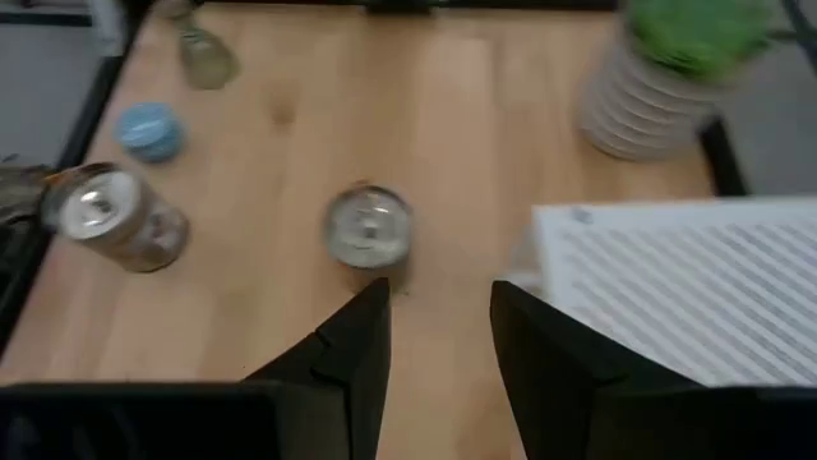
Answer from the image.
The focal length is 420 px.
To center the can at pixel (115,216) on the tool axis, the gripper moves 0.252 meters left and 0.055 meters down.
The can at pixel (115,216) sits 0.344 meters from the gripper's fingertips.
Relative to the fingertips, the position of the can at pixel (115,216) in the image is higher.
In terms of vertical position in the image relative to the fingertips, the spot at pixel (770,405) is further down.
